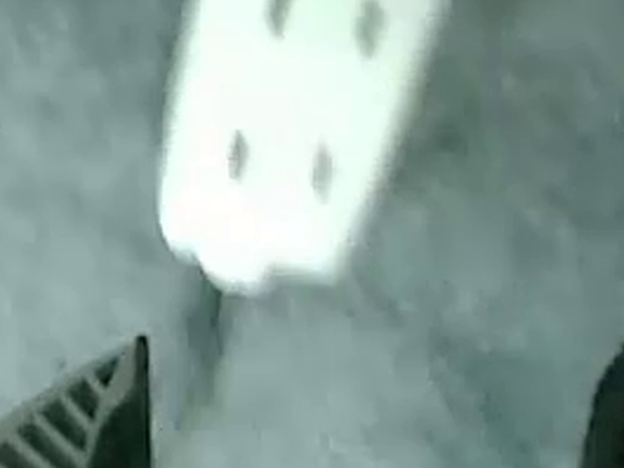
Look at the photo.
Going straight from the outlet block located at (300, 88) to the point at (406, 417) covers 8 centimeters.
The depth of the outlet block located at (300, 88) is 13 centimeters.
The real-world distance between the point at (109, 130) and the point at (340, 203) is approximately 4 centimeters.
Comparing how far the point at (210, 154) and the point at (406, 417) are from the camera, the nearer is the point at (210, 154).
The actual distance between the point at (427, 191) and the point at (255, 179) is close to 4 centimeters.
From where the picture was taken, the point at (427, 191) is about 17 centimeters away.
